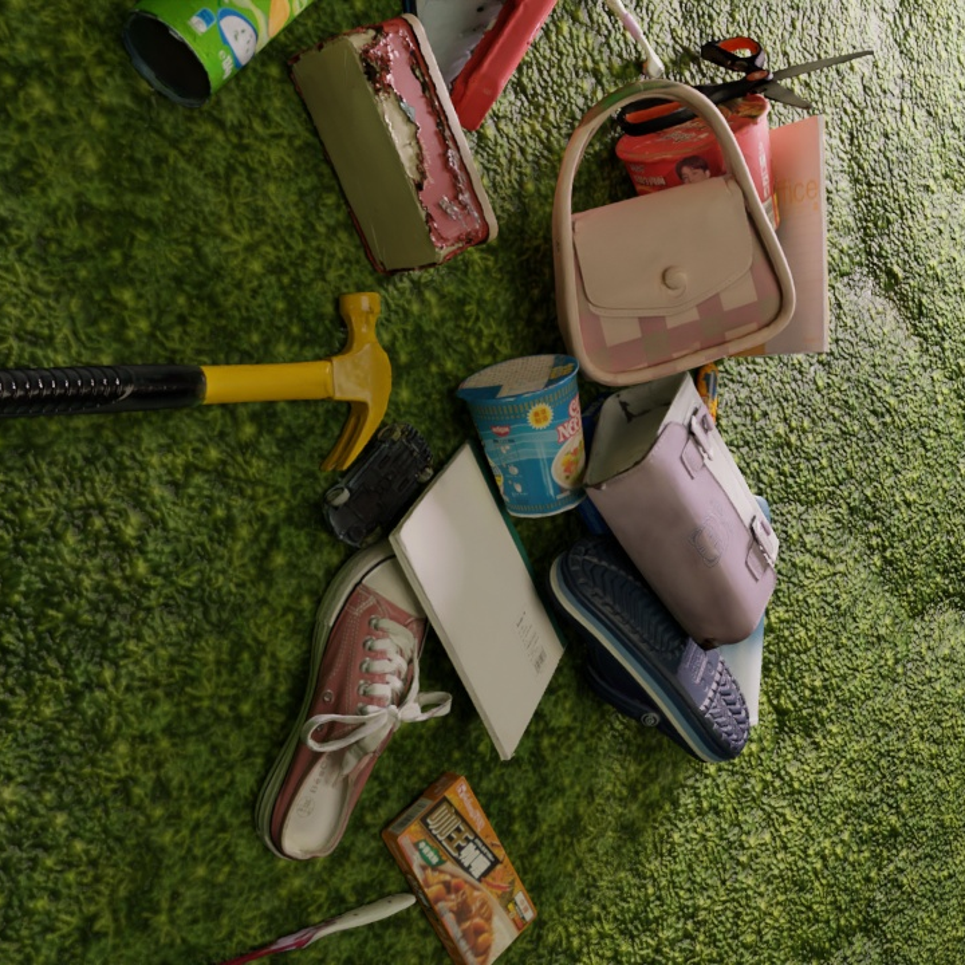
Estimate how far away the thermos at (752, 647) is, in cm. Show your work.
Edges: (765, 498), (749, 721)
True size parallel to the image plane ~ 21.3 cm
Size in the image = sqrt((765 - 749)**2 + (721 - 498)**2) = 224 px
Focal length ~ 1230 px
Distance = focal length * true size / size in the image = 1230 * 21.3 / 224 = 117.0 cm
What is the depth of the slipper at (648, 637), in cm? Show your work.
Edges: (552, 562), (738, 756)
True size parallel to the image plane ~ 23.4 cm
Size in the image = sqrt((738 - 552)**2 + (756 - 562)**2) = 269 px
Distance = focal length * true size / size in the image = 1230 * 23.4 / 269 = 107.0 cm
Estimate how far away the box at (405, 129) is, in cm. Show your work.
Edges: (346, 31), (437, 265)
True size parallel to the image plane ~ 17.9 cm
Size in the image = sqrt((437 - 346)**2 + (265 - 31)**2) = 251 px
Distance = focal length * true size / size in the image = 1230 * 17.9 / 251 = 87.7 cm
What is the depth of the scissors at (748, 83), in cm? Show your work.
Edges: (622, 127), (872, 51)
True size parallel to the image plane ~ 22.9 cm
Size in the image = sqrt((872 - 622)**2 + (127 - 51)**2) = 261 px
Distance = focal length * true size / size in the image = 1230 * 22.9 / 261 = 107.9 cm
